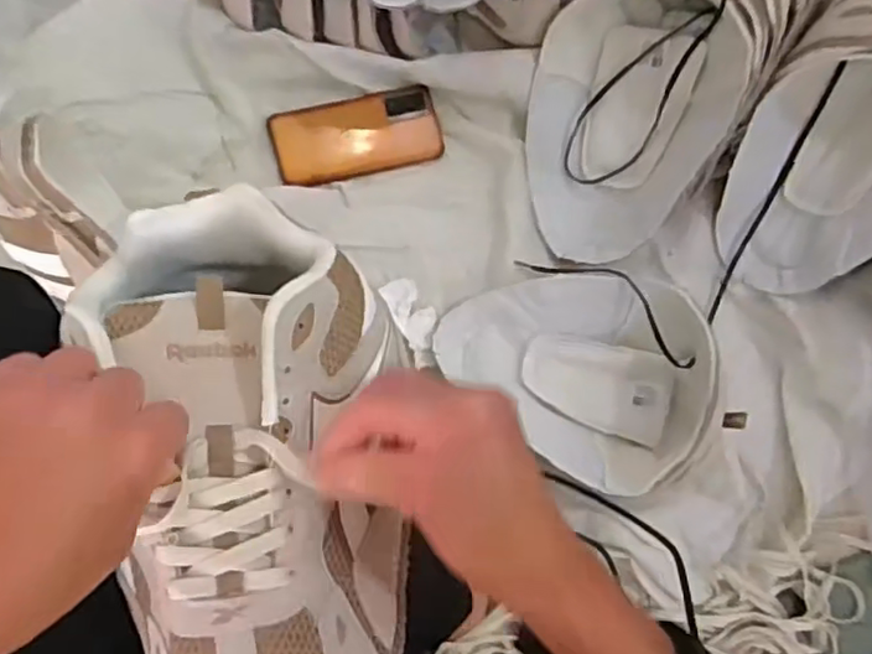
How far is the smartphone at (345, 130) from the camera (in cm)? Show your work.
Edges: (273, 155), (438, 119)
Real span parallel to the image plane: about 16.7 cm
Span in the image = sqrt((438 - 273)^2 + (155 - 119)^2) = 169 px
Focal length: about 750 px
Depth = focal length * real span / span in the image = 750 * 16.7 / 169 = 74.1 cm
